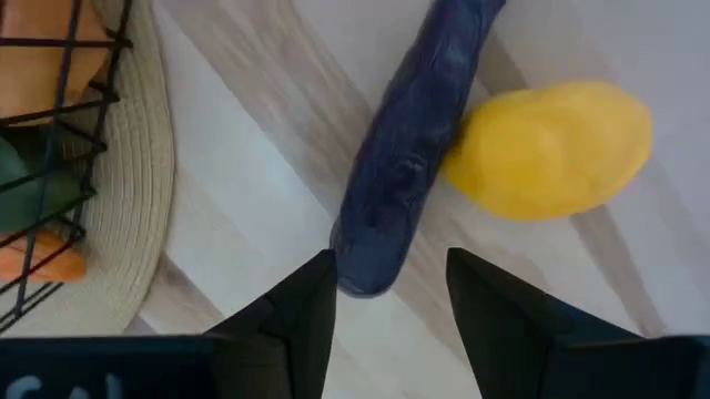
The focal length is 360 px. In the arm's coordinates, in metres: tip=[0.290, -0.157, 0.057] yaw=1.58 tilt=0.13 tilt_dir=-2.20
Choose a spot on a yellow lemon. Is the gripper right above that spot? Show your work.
Yellow lemon: pixel (550, 151)
Spot straight below the gripper: (393, 228)
Gap right in the picture ~ 0.051 m
Gap up in the picture ~ 0.032 m
Picture right, in the arm's axes = (cos(yaw), sin(yaw)) = (cos(1.58), sin(1.58)) = (-0.009, 1.000)
Picture up, in the arm's axes = (-sin(yaw), cos(yaw)) = (-1.000, -0.009)
Move = gap right * picture right + gap up * picture up = 0.051 * (-0.009, 1.000) + 0.032 * (-1.000, -0.009) = (-0.032, 0.051) m
Goal = tip + move = (0.290, -0.157) + (-0.032, 0.051) = (0.258, -0.106) m
Distance to move = sqrt((-0.032)**2 + 0.051**2) = 0.060 m
Lined up (within 0.02 m)? 0.060 >= 0.02, so no
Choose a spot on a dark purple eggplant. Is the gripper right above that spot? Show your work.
Dark purple eggplant: pixel (411, 139)
Spot straight below the gripper: (393, 228)
Gap right in the picture ~ 0.005 m
Gap up in the picture ~ 0.035 m
Picture right, in the arm's axes = (cos(yaw), sin(yaw)) = (cos(1.58), sin(1.58)) = (-0.009, 1.000)
Picture up, in the arm's axes = (-sin(yaw), cos(yaw)) = (-1.000, -0.009)
Move = gap right * picture right + gap up * picture up = 0.005 * (-0.009, 1.000) + 0.035 * (-1.000, -0.009) = (-0.035, 0.005) m
Goal = tip + move = (0.290, -0.157) + (-0.035, 0.005) = (0.255, -0.152) m
Distance to move = sqrt((-0.035)**2 + 0.005**2) = 0.035 m
Lined up (within 0.02 m)? 0.035 >= 0.02, so no
